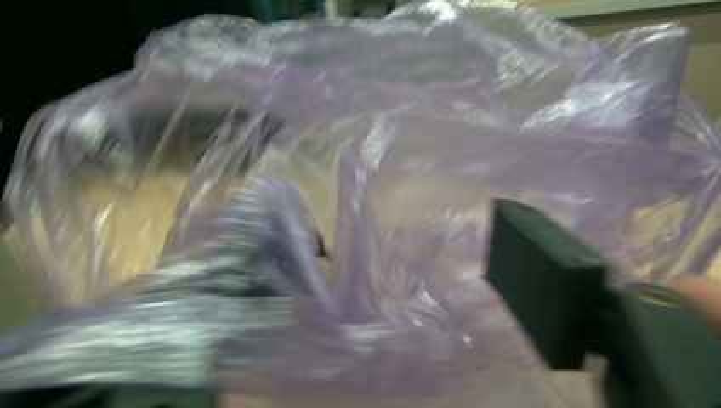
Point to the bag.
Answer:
(366,211)

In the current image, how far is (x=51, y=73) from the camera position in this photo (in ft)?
3.24

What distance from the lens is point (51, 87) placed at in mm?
990

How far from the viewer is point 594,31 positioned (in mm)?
1180

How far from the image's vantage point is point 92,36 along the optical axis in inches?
41.60

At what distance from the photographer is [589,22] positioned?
3.854 feet
